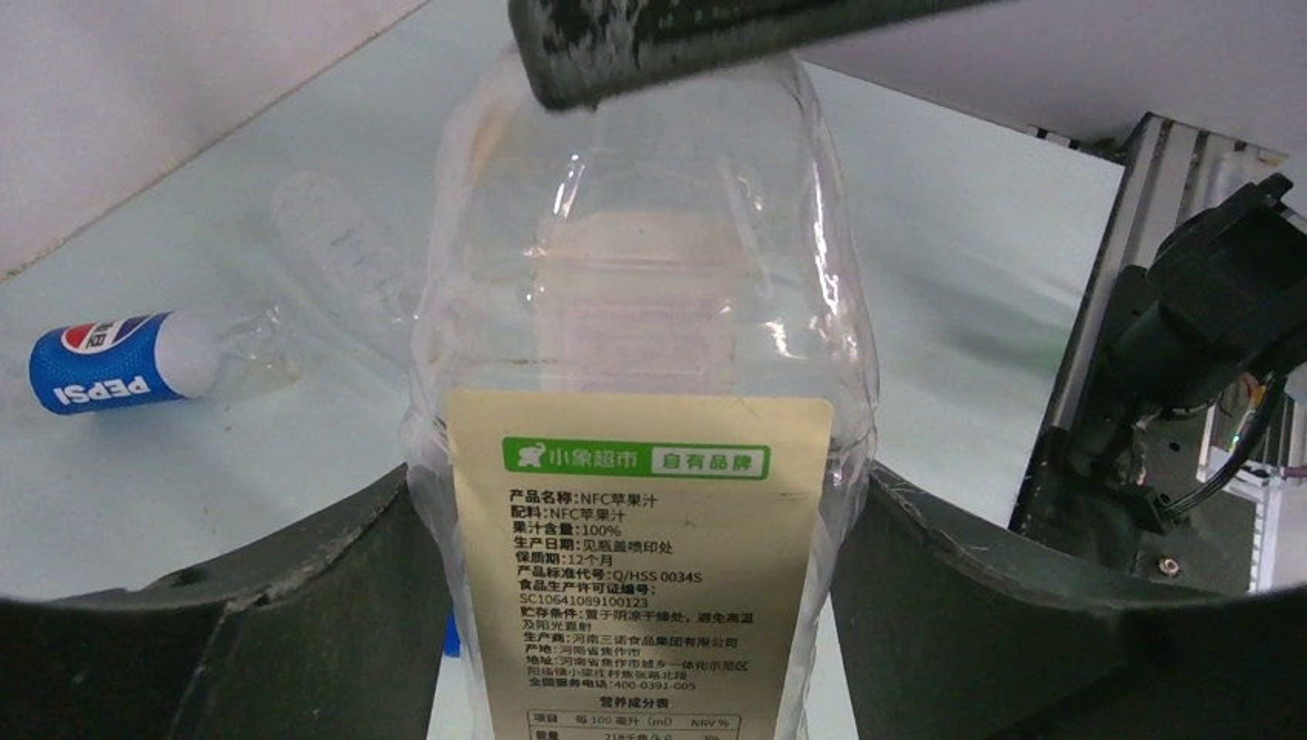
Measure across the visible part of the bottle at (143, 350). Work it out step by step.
Physical size ≈ 5.5 cm
Opposite edges: (140, 316), (150, 403)
Apparent size = √((150 - 140)² + (403 - 316)²) = 88 px
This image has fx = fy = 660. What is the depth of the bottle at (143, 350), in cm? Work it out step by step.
Depth = focal length · physical size / apparent size = 660 · 5.5 / 88 = 41.2 cm
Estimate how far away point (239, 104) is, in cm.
61.5
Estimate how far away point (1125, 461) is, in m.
0.405
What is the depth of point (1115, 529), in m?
0.388
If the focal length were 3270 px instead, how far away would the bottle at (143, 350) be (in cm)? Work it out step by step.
Depth = focal length · physical size / apparent size = 3270 · 5.5 / 88 = 204.4 cm
